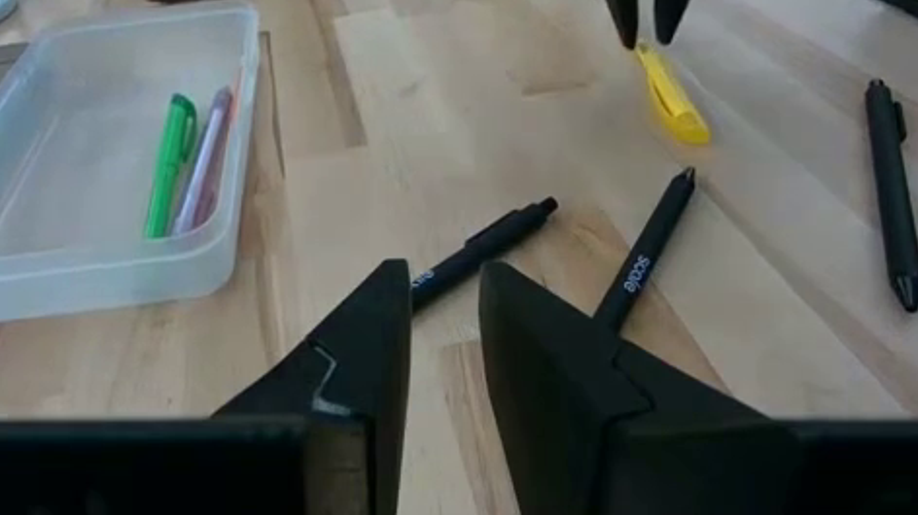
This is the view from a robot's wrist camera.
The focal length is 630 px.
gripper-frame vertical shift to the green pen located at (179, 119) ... 3.3cm down.
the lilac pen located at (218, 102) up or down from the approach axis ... Down.
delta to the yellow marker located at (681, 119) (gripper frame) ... 13.2cm to the right, 2.2cm down, 20.0cm forward.
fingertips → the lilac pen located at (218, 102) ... 28.7cm.
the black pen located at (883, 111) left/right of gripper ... Right.
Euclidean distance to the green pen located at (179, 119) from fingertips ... 27.0cm.
